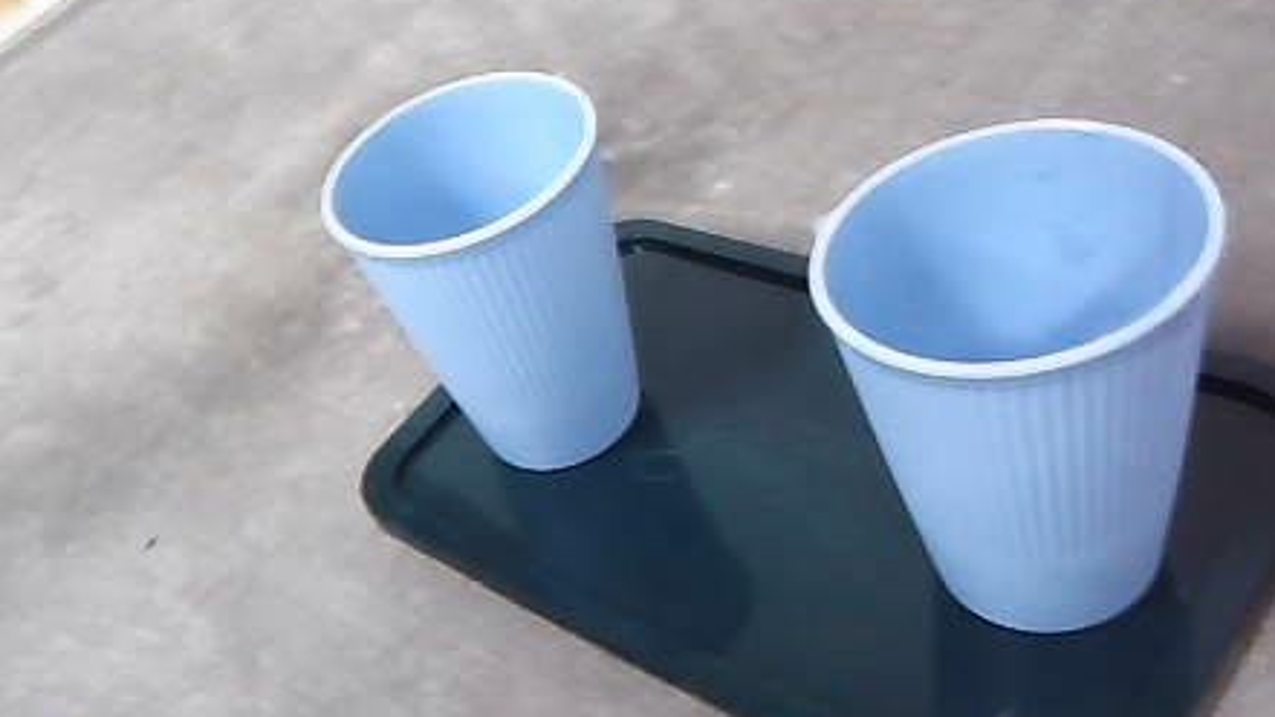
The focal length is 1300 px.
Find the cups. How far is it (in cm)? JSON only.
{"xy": [487, 264], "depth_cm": 35.7}
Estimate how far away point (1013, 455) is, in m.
0.280
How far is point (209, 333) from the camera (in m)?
0.560
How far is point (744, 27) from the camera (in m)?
0.583
